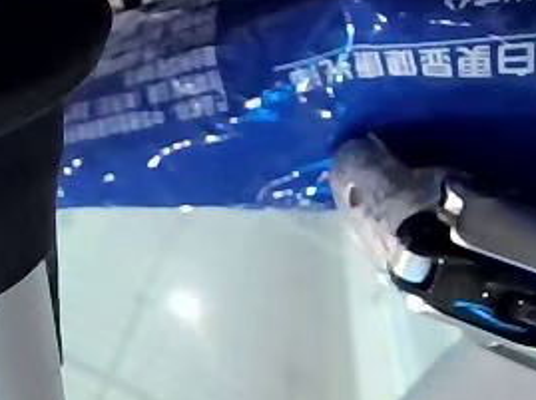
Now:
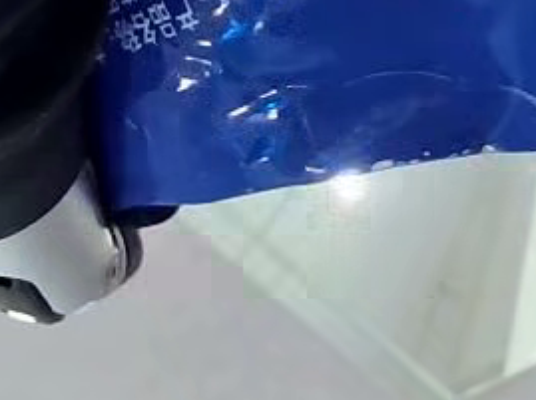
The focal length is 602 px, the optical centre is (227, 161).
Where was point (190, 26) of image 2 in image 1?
moved
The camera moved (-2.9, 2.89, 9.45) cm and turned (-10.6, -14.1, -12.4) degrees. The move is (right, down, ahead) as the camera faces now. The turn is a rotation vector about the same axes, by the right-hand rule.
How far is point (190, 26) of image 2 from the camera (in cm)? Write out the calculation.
Match in image 1: it moved, so can't triangulate
Depth by eye ≈ 8.1 cm
